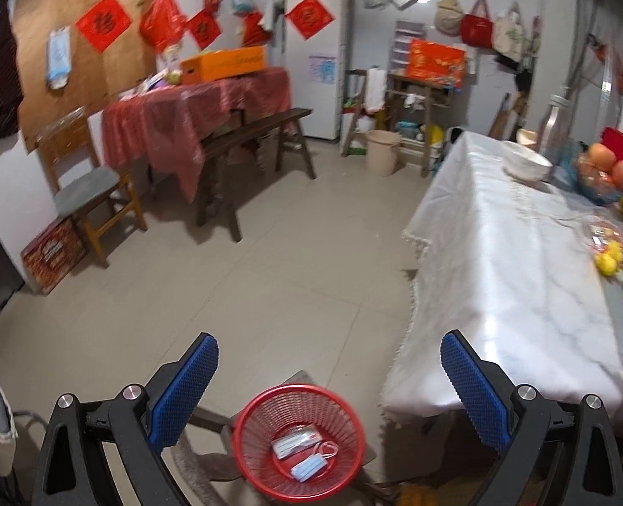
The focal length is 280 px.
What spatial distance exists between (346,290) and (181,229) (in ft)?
3.297

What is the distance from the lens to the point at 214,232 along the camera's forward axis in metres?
1.447

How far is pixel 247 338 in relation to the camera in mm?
973

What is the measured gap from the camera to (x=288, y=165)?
6.731ft

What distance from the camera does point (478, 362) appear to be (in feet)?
0.253

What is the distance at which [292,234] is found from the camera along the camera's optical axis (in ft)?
4.677

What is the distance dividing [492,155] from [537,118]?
1.954 m

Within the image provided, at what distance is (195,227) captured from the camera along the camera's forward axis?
4.858 feet

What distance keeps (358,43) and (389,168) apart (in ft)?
4.250

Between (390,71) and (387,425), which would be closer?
(387,425)

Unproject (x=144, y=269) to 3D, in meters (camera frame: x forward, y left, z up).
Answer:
(1.225, 0.861, -0.082)

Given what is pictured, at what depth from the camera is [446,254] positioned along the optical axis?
1.600 feet

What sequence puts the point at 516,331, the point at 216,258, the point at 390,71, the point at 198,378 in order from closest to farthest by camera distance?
the point at 198,378 → the point at 516,331 → the point at 216,258 → the point at 390,71

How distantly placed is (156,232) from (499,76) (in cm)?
286.4

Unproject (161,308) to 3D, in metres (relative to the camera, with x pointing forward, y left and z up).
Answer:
(1.054, 0.657, -0.239)

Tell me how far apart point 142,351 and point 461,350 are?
1143 millimetres

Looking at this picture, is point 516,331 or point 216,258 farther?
point 216,258

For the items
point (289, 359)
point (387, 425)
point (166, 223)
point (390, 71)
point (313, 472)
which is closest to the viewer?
point (313, 472)

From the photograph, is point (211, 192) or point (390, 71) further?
point (390, 71)

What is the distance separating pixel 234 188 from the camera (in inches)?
70.85

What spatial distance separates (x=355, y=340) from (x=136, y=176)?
1774 millimetres

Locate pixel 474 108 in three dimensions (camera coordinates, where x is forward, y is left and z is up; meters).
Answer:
(1.878, -1.415, 1.301)

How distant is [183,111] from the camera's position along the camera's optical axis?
3.098ft
